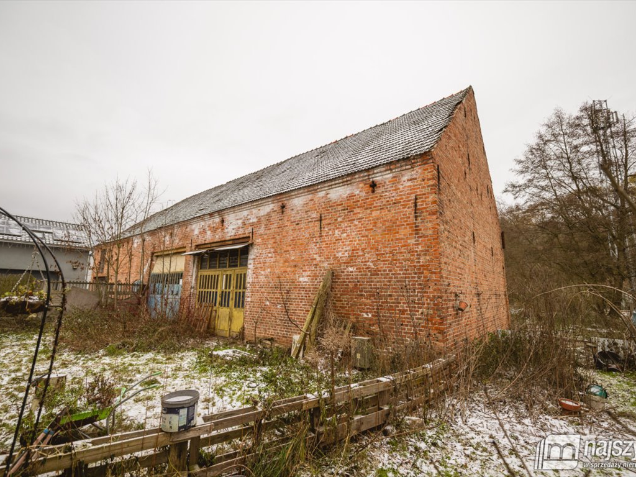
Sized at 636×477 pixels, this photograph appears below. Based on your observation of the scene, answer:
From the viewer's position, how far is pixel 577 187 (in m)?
14.1

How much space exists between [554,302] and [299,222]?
5.64m

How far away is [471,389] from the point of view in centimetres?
492

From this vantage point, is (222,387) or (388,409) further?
(222,387)

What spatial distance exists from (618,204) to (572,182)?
2136 mm

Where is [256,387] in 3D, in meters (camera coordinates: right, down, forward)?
(-1.00, 2.41, 4.98)

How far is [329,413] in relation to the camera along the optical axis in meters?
3.41

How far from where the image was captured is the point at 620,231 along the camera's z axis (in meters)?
12.5

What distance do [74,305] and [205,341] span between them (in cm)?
593

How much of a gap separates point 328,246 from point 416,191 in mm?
2395

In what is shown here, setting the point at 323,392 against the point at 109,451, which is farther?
the point at 323,392

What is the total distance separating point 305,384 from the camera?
4.87m

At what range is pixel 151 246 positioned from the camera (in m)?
13.5

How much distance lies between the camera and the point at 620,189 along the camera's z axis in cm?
93

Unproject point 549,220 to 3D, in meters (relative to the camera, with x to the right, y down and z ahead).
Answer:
(11.16, -0.86, 14.80)

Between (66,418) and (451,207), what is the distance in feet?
22.9

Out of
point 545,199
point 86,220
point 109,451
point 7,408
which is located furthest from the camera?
point 545,199

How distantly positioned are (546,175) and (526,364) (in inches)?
552

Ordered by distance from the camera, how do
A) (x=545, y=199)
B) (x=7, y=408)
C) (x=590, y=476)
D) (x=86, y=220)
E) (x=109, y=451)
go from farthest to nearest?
1. (x=545, y=199)
2. (x=86, y=220)
3. (x=7, y=408)
4. (x=590, y=476)
5. (x=109, y=451)

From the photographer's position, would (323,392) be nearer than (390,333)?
Yes

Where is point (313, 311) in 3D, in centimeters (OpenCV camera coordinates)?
(-10, 161, 680)

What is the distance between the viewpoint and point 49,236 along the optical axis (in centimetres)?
2479

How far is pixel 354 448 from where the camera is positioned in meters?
3.38
